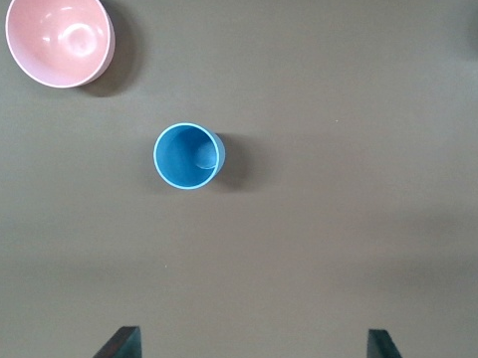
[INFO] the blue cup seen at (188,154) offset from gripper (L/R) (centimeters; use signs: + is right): -12.1
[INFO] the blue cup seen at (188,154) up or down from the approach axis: up
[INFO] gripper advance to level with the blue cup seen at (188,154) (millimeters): 401
